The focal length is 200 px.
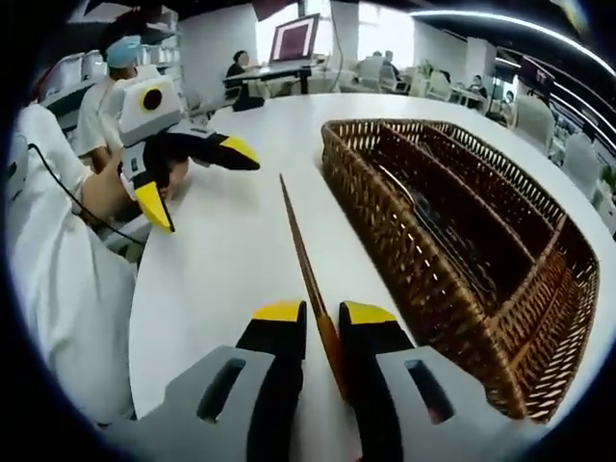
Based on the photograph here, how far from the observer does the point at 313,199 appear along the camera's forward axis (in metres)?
0.203

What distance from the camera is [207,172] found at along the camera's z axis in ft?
0.823

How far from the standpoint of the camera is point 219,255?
153 mm

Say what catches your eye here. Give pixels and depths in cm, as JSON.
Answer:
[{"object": "brown wicker compartment tray", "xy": [414, 260], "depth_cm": 10.8}, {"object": "thin brown wooden-handled utensil", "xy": [298, 241], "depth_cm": 16.5}]

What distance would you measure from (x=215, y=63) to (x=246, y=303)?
13.219ft

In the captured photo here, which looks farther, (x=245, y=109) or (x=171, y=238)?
(x=245, y=109)

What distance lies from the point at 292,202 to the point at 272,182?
0.045 meters

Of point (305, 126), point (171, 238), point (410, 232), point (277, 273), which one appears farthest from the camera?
point (305, 126)

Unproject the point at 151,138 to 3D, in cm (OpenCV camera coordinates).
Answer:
(-18.2, -8.4, 15.3)

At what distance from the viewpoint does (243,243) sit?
0.163 metres

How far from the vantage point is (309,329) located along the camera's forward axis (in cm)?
11.4

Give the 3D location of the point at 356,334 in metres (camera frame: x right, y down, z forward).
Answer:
(0.015, 0.050, 0.074)

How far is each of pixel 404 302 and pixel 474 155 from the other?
0.646 ft

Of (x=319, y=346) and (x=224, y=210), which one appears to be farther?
(x=224, y=210)

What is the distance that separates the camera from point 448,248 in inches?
5.62

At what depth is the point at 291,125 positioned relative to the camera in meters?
0.375

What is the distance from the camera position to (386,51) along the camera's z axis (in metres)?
2.939

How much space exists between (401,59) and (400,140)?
470.0 centimetres
